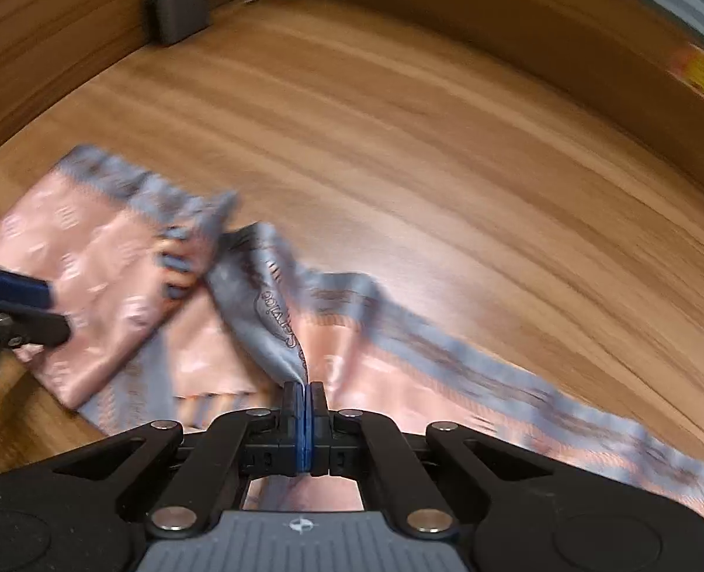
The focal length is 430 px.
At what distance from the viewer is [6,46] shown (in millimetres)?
225

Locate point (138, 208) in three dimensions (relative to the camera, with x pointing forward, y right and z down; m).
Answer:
(0.228, -0.122, -0.046)

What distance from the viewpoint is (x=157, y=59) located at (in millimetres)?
337

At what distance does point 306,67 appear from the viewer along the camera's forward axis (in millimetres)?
341

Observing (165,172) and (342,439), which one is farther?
(165,172)

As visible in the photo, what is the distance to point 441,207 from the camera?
273 mm

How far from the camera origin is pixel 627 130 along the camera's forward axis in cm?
35.8

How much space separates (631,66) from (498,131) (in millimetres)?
174

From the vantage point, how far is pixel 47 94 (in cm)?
29.1

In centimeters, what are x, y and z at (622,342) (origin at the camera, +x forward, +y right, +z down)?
(23.9, 17.6, 3.4)

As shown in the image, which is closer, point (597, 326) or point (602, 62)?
point (597, 326)

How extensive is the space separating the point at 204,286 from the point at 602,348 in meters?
0.24

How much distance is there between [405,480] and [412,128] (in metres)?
0.29

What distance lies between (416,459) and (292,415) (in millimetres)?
39

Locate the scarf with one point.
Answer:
[274, 318]

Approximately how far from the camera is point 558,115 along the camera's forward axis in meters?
0.35

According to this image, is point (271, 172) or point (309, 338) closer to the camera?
point (309, 338)

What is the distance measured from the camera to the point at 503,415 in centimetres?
20.8
